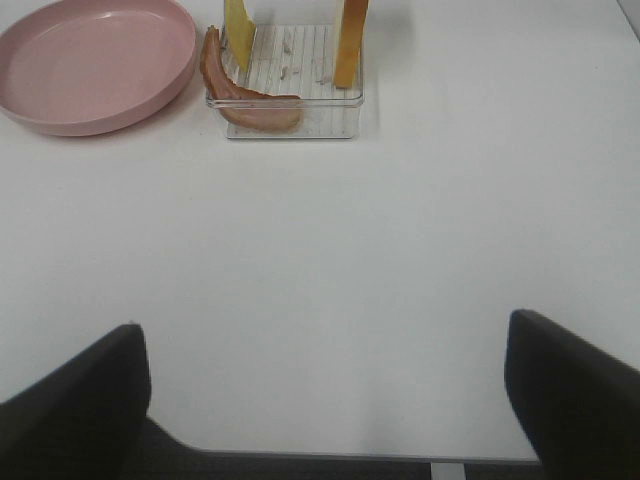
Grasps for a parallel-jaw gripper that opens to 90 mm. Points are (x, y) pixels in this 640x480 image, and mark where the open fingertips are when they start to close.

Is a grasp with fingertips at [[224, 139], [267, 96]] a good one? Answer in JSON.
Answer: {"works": true}

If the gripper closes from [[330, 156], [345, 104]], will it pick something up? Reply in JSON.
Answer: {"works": false, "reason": "off_balance"}

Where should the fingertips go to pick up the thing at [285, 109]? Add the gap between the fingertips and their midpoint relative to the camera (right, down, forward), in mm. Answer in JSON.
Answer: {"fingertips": [[238, 140], [261, 91]], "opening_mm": 61, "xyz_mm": [-60, -92, 431]}

